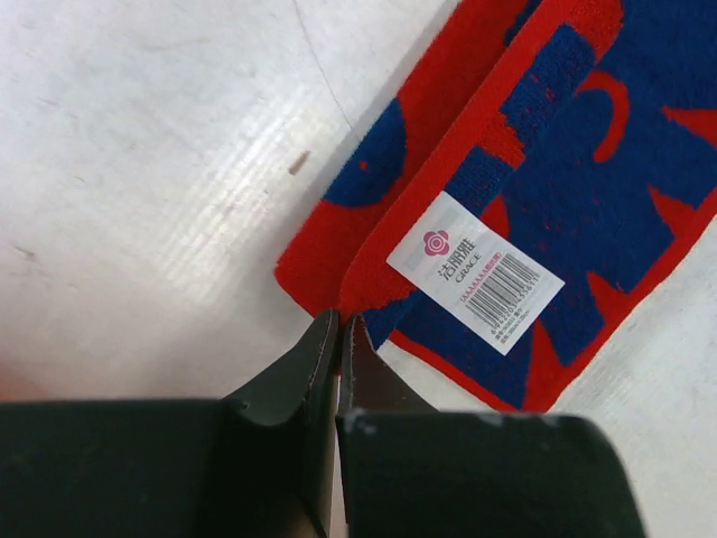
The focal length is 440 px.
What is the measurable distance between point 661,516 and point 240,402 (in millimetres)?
293

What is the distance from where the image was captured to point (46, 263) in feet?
0.63

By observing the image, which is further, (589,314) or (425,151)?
(589,314)

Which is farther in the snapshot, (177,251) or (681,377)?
(681,377)

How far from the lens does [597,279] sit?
20.9 cm

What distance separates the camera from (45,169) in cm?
18.2

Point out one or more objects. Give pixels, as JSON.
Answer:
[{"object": "white barcode label", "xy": [476, 272]}]

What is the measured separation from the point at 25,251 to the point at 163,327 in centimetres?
6.6

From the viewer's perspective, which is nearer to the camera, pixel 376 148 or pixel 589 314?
pixel 376 148

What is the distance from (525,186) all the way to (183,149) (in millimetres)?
150

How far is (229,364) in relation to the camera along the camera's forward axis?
0.21 m

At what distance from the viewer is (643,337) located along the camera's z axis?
22.6 cm

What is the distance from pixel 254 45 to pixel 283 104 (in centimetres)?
2.6

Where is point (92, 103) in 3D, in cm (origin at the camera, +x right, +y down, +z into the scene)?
(-10.8, -7.0, 17.8)

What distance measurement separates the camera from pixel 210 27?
0.18 metres

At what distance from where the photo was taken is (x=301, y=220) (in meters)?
0.20

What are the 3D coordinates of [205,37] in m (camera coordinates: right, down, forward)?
(-0.061, -0.096, 0.177)

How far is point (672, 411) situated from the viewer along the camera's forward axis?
239 mm
